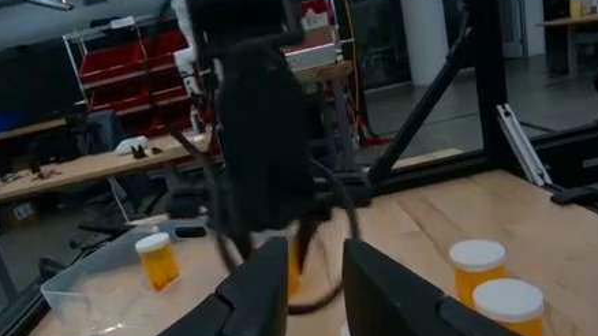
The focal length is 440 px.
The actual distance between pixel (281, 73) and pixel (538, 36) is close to 5.54 m.
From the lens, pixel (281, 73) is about 0.28 m away.
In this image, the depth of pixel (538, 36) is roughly 4.96 m.
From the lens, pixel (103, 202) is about 3.76 m away.
